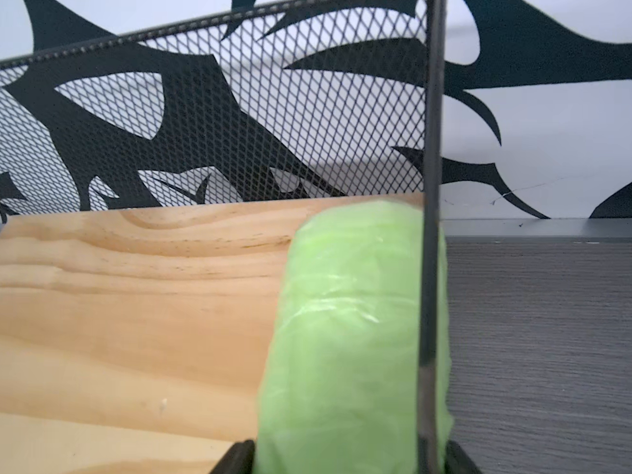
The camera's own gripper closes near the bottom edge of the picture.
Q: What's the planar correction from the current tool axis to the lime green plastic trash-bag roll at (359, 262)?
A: right by 0.2 cm, up by 4.7 cm
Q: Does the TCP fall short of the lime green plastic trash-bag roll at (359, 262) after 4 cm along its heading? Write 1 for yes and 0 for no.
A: 0
